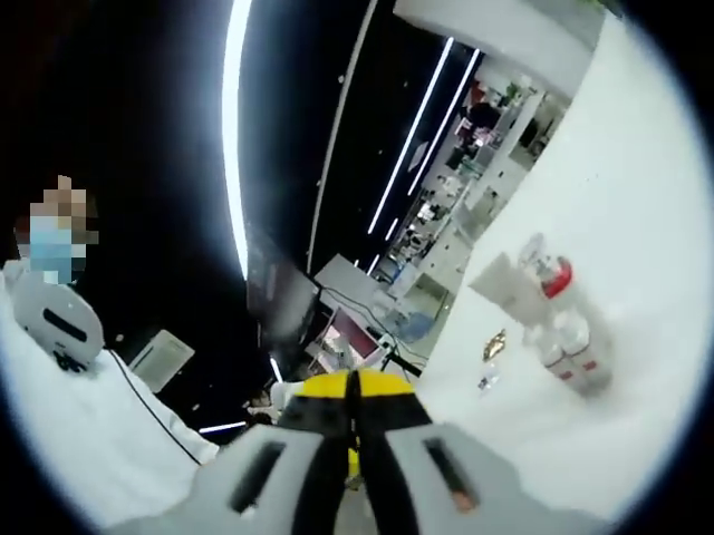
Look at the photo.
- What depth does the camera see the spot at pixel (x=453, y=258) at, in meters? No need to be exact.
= 2.7
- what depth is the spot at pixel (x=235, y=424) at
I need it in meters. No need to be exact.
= 3.8
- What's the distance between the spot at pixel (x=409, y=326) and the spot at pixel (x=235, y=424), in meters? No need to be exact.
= 4.3
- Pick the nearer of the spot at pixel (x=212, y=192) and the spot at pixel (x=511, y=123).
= spot at pixel (x=212, y=192)
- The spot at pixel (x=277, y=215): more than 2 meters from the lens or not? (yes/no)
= yes
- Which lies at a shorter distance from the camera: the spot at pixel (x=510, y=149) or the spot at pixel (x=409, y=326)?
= spot at pixel (x=510, y=149)
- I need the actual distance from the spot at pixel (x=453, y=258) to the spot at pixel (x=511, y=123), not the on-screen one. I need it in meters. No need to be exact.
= 2.3
